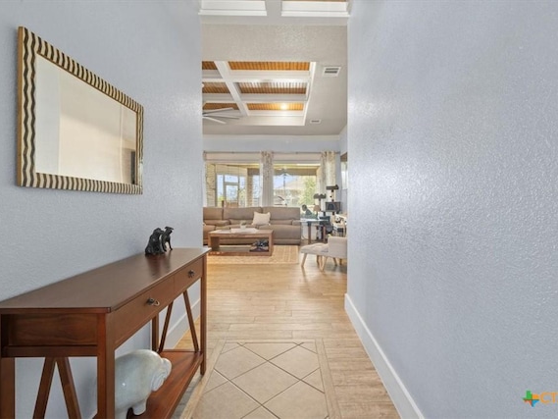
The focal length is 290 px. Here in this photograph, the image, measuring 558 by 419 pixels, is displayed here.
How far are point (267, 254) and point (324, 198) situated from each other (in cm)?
280

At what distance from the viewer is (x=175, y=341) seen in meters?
2.30

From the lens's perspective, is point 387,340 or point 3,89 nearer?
point 3,89

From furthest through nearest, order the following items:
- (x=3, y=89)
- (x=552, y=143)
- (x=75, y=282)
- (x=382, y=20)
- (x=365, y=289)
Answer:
(x=365, y=289)
(x=382, y=20)
(x=75, y=282)
(x=3, y=89)
(x=552, y=143)

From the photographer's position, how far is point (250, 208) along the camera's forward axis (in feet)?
25.6

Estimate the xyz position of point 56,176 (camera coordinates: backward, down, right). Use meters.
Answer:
(-1.16, -0.13, -0.85)

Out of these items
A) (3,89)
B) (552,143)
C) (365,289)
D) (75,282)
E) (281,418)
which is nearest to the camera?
(552,143)

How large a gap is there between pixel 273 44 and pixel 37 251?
3185mm

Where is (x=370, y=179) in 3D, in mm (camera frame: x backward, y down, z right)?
(-2130, -227, 682)

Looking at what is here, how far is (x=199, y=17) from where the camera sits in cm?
293

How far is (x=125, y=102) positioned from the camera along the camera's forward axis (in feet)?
5.35

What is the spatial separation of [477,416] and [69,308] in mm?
1334

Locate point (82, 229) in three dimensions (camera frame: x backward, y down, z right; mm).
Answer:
(-1340, 87, -871)

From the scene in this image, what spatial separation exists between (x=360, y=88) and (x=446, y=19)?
131cm

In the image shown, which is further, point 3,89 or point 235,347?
point 235,347

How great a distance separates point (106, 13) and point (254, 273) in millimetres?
3531

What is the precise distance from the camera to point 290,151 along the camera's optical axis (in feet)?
26.2

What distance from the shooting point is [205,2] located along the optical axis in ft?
9.51

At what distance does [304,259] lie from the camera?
186 inches

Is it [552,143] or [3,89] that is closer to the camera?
[552,143]

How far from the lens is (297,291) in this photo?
3495 mm

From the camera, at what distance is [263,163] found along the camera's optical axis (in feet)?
26.1

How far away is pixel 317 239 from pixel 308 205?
120 centimetres
